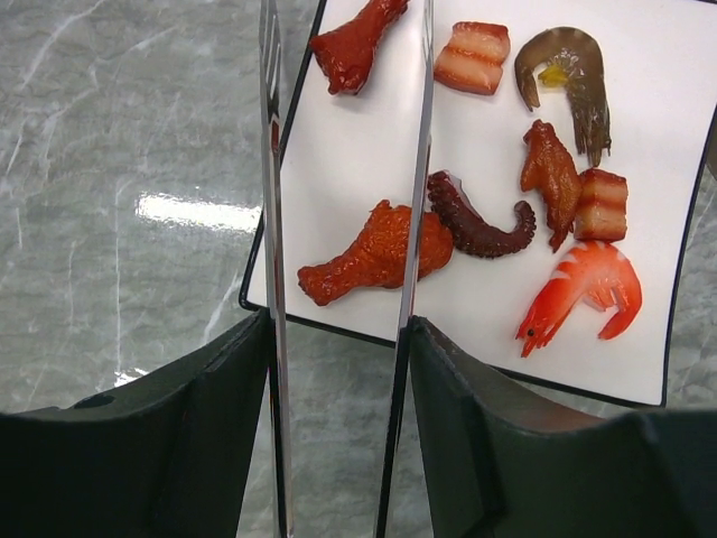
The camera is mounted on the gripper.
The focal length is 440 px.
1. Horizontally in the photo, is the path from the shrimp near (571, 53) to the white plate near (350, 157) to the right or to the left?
Left
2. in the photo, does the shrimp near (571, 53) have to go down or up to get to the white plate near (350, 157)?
Down
